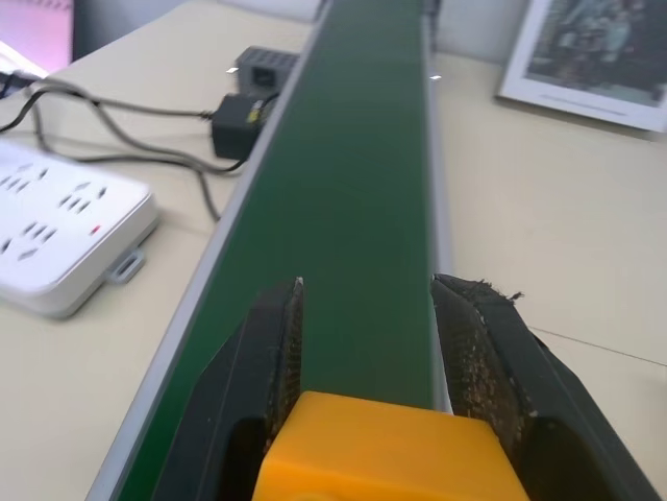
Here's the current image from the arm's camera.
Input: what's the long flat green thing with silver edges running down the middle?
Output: It looks like a small conveyor belt.
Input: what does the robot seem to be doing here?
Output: Probably handling items at a conveyor belt
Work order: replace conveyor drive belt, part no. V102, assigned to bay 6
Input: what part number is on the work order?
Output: The part number is V102.
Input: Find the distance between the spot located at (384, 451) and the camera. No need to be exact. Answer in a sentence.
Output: Looking through the camera, the spot located at (384, 451) is about 6 centimetres away.
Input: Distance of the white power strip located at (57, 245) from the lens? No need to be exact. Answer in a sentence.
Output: The depth at the white power strip located at (57, 245) is 22 centimetres.
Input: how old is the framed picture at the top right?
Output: Can't tell its age from the photo.
